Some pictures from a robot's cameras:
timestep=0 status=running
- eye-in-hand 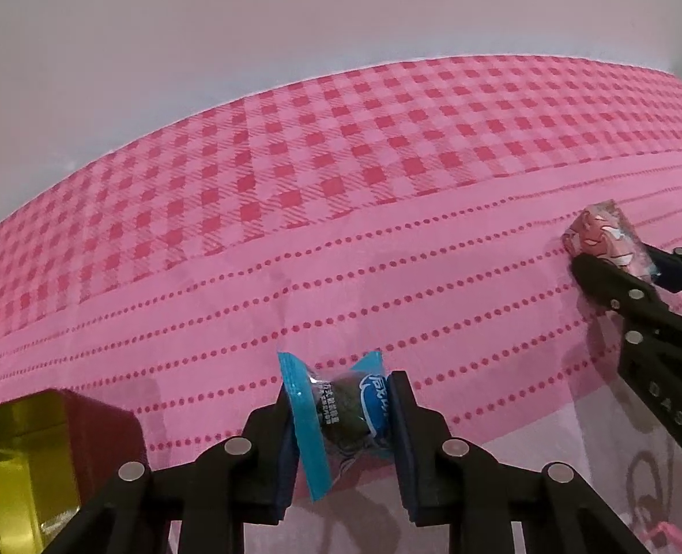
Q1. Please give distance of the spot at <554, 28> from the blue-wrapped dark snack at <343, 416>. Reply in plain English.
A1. I'd say 41.9 cm.

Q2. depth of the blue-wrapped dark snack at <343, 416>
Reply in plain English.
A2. The camera is 10.1 cm from the blue-wrapped dark snack at <343, 416>.

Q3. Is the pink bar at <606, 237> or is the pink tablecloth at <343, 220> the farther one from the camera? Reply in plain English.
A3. Looks like the pink tablecloth.

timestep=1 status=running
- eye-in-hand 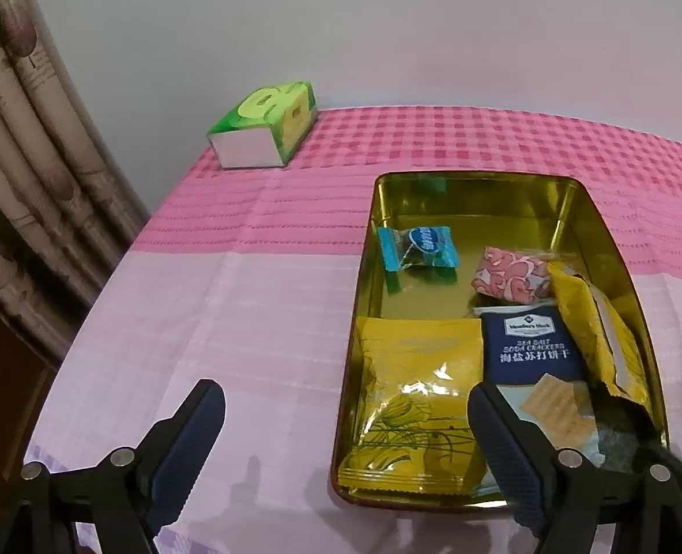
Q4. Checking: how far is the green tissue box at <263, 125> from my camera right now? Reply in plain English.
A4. Estimated at 36.9 cm.

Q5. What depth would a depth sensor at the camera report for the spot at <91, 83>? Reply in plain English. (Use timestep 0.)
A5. I'd say 21.2 cm.

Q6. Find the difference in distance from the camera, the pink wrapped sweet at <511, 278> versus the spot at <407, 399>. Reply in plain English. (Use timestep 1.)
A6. About 4.5 cm further away.

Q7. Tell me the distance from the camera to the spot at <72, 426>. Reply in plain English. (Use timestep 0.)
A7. Approximately 10.0 cm.

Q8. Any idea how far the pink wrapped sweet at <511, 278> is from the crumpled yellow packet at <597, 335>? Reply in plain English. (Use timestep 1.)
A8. Looks like 7.9 cm.

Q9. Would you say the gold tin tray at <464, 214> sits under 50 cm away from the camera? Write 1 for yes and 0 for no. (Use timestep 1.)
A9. 1

